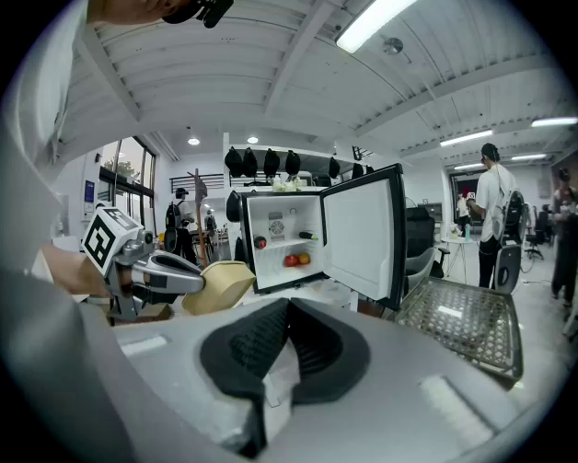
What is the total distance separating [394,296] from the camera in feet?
1.21

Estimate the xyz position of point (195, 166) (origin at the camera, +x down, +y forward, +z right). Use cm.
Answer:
(-279.6, 498.7, -401.9)

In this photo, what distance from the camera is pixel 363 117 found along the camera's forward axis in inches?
77.93

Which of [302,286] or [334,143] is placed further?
[334,143]

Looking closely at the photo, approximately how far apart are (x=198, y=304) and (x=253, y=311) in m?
0.16

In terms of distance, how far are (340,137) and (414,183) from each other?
3343 millimetres

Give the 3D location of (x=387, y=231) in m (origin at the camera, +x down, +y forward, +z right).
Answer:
(0.001, 0.383, 0.308)

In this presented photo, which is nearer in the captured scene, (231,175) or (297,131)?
(231,175)

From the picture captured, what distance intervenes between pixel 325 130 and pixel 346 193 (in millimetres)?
2489

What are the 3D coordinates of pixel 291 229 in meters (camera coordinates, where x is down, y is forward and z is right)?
(-0.012, 0.899, 0.015)

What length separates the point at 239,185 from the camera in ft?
4.16

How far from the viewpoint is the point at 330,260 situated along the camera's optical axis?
0.68 metres

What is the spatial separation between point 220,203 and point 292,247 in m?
4.83

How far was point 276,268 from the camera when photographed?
86.1 centimetres

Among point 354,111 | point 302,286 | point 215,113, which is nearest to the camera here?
point 302,286

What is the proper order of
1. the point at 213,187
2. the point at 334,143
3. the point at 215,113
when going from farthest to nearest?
the point at 213,187 → the point at 334,143 → the point at 215,113

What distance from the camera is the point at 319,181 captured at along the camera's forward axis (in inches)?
66.90

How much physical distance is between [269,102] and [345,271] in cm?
219.0

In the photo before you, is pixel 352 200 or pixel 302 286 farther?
pixel 302 286

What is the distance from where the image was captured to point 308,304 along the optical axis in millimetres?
95

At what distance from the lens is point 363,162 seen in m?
1.77

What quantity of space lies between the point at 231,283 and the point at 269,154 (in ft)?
4.30

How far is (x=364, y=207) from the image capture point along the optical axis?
0.46 m
